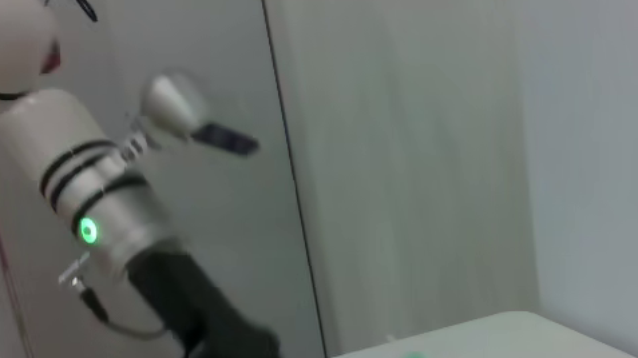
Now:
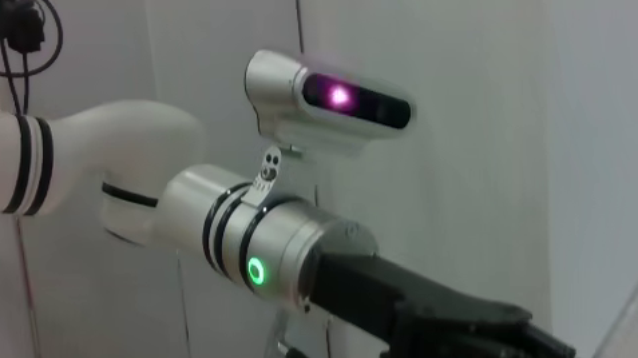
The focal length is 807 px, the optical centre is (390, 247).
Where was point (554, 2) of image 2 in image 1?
out of view
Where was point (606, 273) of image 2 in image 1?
[583, 174]
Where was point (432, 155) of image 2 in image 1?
[399, 71]
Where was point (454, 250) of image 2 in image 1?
[428, 168]
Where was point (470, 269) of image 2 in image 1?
[446, 185]
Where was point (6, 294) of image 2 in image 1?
out of view
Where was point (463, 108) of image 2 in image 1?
[427, 18]
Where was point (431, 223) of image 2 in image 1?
[403, 142]
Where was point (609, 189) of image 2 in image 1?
[581, 85]
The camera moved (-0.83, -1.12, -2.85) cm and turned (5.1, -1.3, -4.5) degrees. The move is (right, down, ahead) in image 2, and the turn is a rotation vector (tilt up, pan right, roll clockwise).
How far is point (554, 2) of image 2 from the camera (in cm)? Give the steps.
Match in image 1: out of view, so can't triangulate
Depth ≈ 84.0 cm
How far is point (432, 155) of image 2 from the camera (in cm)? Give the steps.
Match in image 1: (399, 71)
Lens distortion: small
Without the rotation = (399, 71) rotated by (-5.1, 1.3, 4.5) degrees = (428, 147)
Parallax in y = 147 − 155 = -8 px, too small to triangulate
Depth ≈ 149.1 cm
